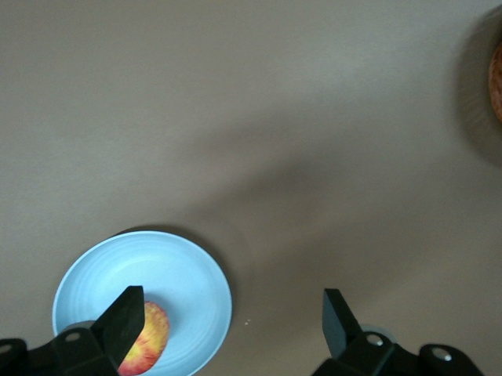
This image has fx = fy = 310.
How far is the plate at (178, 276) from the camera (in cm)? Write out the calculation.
True size ≈ 19.6 cm
Opposite edges: (72, 265), (226, 334)
Size in the image = sqrt((226 - 72)^2 + (334 - 265)^2) = 169 px
Distance from the camera = focal length * true size / size in the image = 310 * 19.6 / 169 = 36.0 cm
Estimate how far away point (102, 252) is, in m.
0.35
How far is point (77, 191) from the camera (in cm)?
34.8
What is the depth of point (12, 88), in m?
0.32
